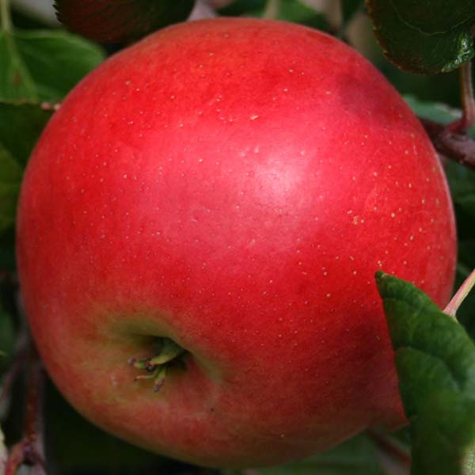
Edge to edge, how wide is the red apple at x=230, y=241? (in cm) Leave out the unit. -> 7.6
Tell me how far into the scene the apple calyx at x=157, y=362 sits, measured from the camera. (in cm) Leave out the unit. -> 22.9
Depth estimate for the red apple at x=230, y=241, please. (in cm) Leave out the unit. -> 21.2
